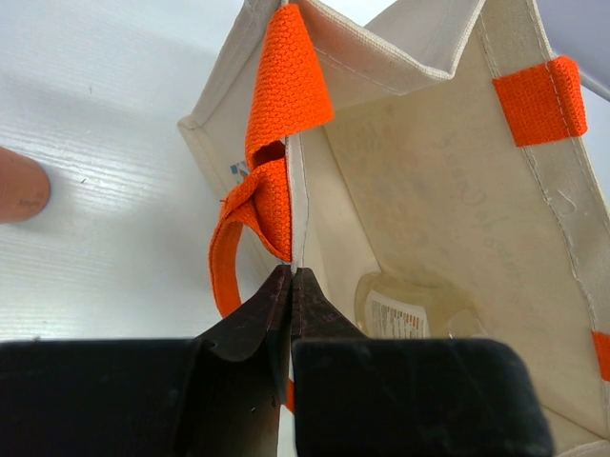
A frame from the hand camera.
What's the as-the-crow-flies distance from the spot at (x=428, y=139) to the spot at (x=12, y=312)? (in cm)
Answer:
roughly 34.9 cm
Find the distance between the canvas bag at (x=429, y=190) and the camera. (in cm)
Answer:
roughly 27.0 cm
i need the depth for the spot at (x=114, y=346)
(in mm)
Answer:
roughly 34 mm
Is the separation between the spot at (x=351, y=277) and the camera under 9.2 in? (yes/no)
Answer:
no
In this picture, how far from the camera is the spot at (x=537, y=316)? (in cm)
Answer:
roughly 25.4 cm
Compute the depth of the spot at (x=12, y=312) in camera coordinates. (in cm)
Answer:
roughly 30.2 cm
